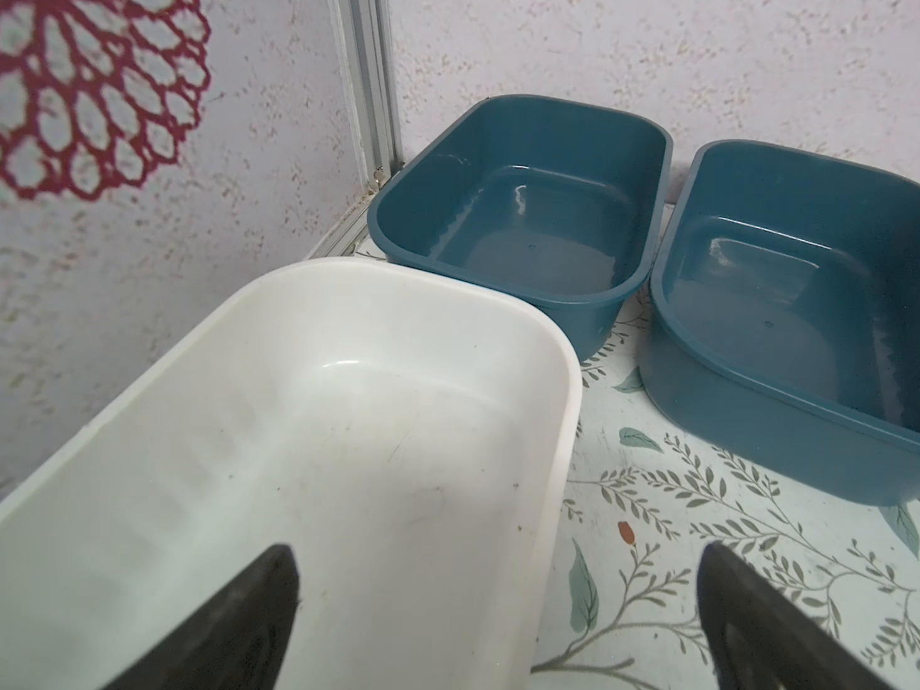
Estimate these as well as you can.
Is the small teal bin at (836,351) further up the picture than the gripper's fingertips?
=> Yes.
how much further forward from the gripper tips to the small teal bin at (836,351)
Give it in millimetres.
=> Still 178 millimetres.
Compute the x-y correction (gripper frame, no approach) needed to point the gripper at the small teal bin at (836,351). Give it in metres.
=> It's 0.220 metres right and 0.051 metres down in the gripper's frame.
